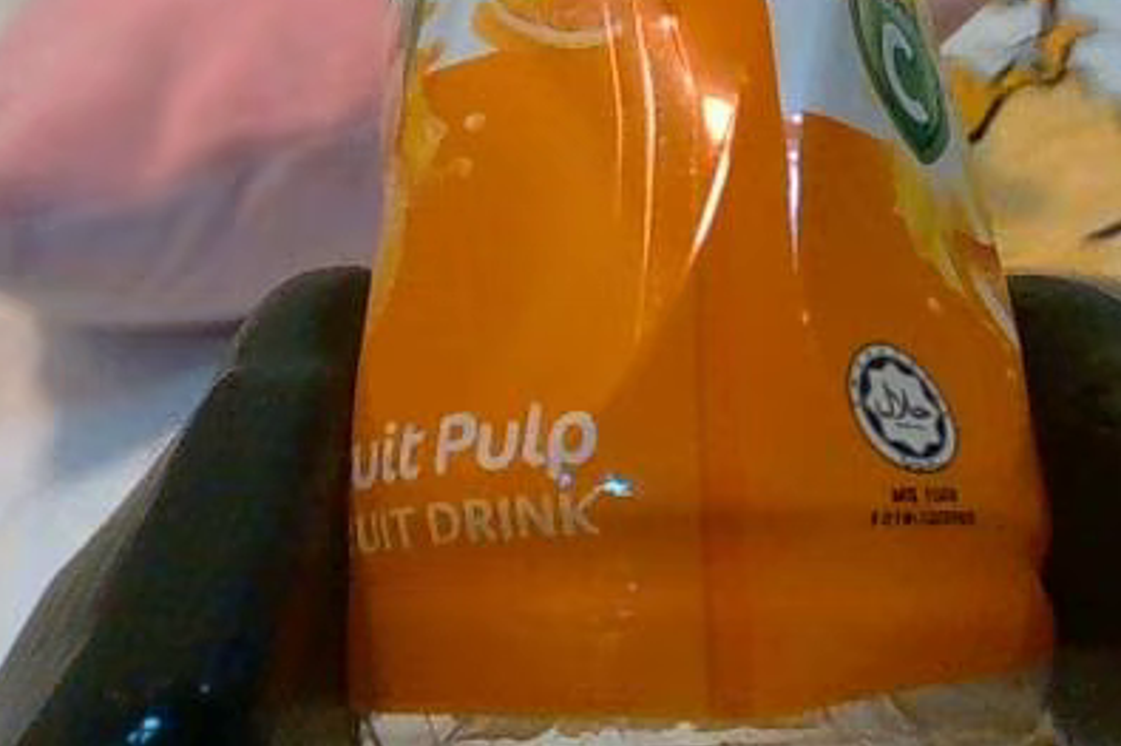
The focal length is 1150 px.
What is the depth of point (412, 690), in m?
0.066
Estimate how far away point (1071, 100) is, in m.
0.595
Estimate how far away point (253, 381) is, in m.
0.075
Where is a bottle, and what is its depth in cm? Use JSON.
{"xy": [685, 171], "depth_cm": 6.8}
